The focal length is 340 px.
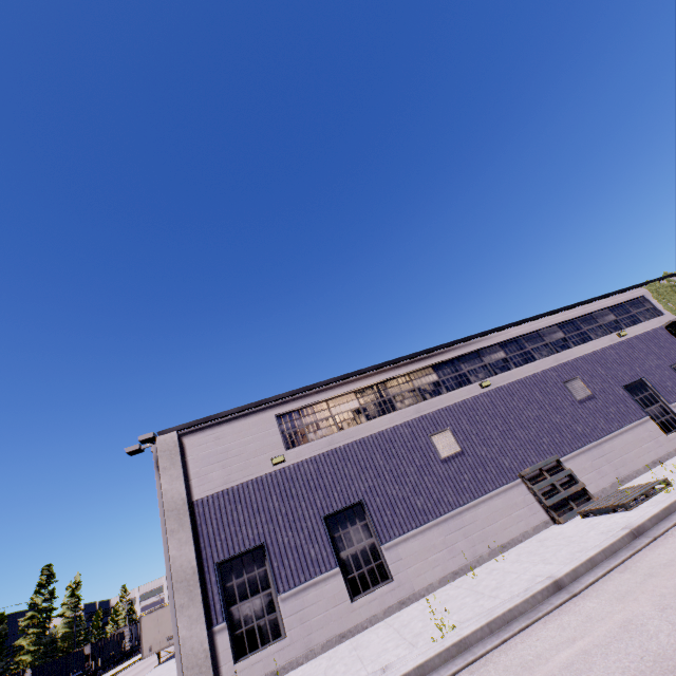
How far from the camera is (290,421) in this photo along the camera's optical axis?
13281mm

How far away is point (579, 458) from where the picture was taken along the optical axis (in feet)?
44.7

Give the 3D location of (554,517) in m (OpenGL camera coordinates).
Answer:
(7.53, -6.24, -11.79)

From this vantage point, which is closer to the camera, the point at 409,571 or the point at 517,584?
the point at 517,584

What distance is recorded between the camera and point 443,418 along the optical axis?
45.7 ft

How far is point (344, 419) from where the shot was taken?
1358 cm

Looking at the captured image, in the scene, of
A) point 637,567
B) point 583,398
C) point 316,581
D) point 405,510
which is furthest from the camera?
point 583,398

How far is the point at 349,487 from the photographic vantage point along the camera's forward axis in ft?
39.5

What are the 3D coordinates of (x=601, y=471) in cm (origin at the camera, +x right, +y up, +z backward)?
(1046, -531, -1342)

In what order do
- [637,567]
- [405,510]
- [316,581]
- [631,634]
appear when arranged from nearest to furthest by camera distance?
[631,634]
[637,567]
[316,581]
[405,510]

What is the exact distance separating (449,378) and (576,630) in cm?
1017

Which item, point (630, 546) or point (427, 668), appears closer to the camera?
point (427, 668)

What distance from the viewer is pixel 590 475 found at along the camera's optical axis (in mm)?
13281

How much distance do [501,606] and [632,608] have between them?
240 cm

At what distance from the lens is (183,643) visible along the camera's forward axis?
9.17 metres

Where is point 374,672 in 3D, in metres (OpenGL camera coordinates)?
(0.72, -6.60, -6.68)

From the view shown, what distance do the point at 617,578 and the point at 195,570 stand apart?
10560mm

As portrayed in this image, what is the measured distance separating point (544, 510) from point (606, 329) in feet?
36.6

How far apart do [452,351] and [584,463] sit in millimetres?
6712

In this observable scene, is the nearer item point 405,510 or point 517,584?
point 517,584

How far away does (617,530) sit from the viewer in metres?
8.39

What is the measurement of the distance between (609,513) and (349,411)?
8.82m

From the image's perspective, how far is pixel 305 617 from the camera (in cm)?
992
